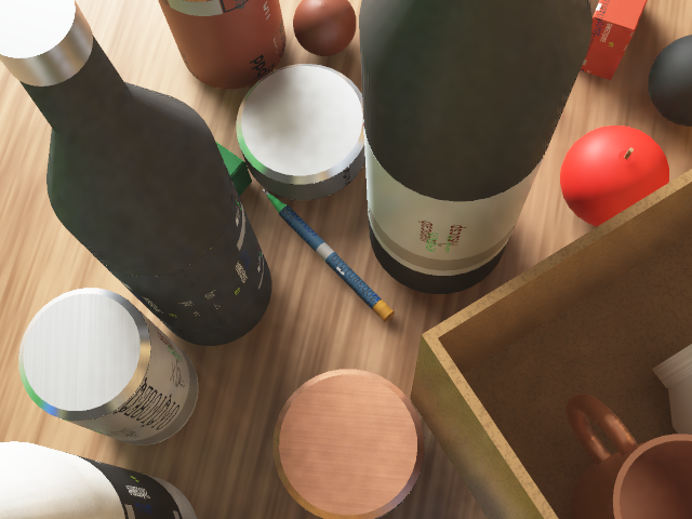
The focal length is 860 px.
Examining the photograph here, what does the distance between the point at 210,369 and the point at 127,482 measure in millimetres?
142

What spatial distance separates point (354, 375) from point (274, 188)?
13.6cm

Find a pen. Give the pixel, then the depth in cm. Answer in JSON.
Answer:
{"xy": [332, 260], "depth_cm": 53.8}

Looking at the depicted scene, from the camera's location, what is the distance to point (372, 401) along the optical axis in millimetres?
484

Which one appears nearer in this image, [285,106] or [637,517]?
[637,517]

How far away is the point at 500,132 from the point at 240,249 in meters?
0.161

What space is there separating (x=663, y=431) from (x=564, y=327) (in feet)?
0.264

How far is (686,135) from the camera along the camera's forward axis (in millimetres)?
563

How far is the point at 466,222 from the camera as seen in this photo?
41.6 cm

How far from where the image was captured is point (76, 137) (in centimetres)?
30.5

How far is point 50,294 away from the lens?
548 mm

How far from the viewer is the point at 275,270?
54.7cm

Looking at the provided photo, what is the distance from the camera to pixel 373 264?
0.545 m

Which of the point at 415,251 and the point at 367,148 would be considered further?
the point at 415,251

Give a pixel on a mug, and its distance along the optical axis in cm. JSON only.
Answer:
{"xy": [657, 474], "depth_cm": 49.3}

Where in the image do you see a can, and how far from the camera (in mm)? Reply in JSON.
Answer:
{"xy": [303, 131], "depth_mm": 538}

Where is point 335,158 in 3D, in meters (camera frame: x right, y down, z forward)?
(-0.006, -0.063, 0.531)

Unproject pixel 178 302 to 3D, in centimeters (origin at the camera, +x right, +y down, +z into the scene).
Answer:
(-8.5, 2.2, 43.4)

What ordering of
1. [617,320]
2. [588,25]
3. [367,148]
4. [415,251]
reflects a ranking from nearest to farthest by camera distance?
[588,25], [367,148], [415,251], [617,320]

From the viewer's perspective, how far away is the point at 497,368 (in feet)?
1.702
